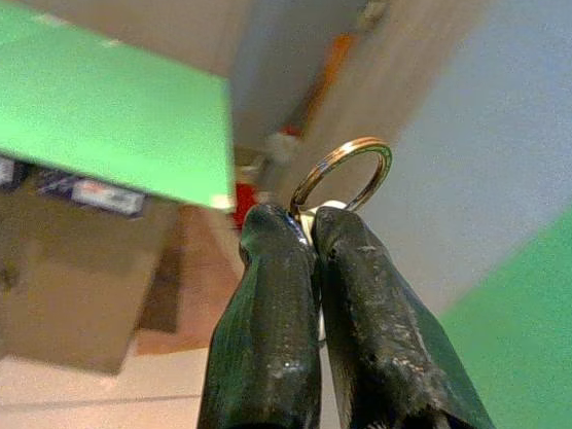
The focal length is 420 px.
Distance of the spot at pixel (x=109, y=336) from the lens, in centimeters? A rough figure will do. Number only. 81
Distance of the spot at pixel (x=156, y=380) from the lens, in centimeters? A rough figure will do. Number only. 93
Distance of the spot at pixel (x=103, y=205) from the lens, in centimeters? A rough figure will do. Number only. 55
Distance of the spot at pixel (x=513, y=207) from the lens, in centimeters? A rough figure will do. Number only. 50
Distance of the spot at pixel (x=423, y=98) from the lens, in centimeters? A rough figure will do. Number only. 67
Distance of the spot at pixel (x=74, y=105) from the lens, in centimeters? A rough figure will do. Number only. 61
